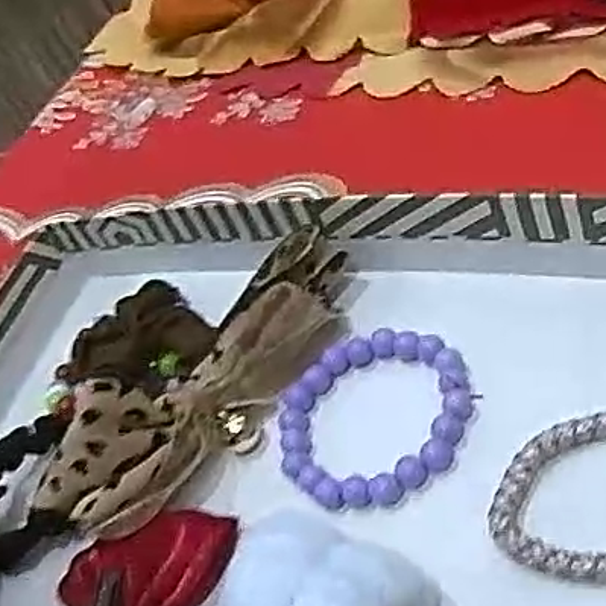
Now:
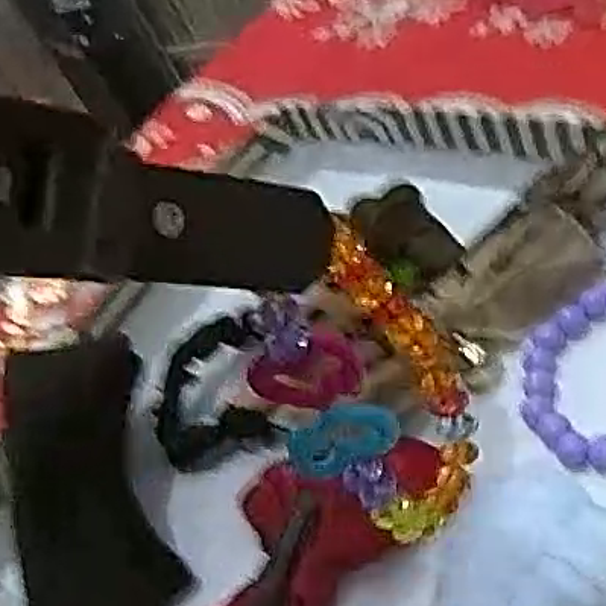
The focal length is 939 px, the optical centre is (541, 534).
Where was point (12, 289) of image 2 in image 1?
out of view
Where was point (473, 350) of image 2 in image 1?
[234, 421]
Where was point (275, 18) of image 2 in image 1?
[38, 135]
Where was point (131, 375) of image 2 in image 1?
out of view
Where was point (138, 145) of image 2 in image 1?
out of view
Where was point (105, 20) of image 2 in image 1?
out of view
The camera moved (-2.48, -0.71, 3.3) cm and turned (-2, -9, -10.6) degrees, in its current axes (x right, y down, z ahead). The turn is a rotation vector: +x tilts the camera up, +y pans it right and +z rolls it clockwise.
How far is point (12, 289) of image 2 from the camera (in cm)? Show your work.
Same point in image 1: out of view, so can't triangulate
Depth by eye ~ 38.4 cm
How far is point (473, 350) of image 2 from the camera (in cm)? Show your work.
Same point in image 1: (234, 421)
Lens distortion: too large to triangulate
Depth by eye ~ 27.6 cm
